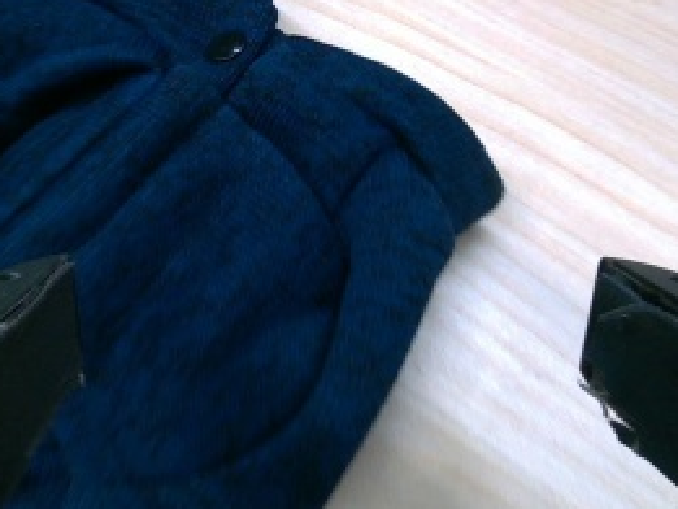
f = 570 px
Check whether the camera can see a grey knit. No
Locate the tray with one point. Not in the image
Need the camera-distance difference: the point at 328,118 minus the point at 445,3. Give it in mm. Approx. -49 mm
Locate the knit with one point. 458,198
